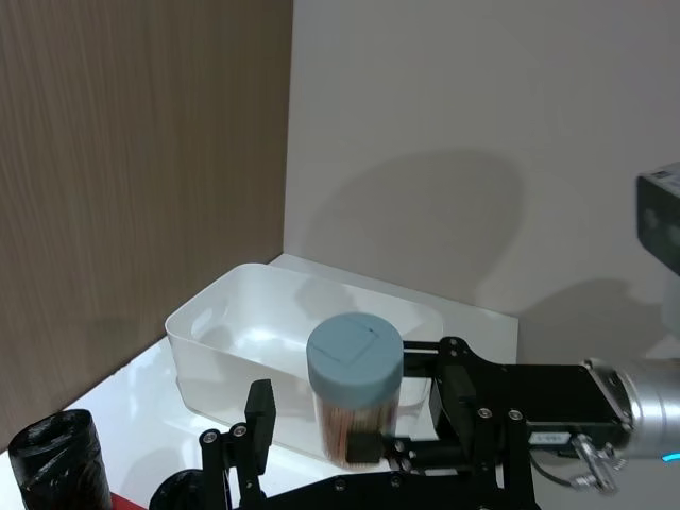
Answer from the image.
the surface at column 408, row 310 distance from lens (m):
0.553
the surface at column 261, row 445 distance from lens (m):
0.157
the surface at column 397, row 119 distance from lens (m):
0.714
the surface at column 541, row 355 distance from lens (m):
0.762
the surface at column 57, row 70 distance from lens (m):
0.389
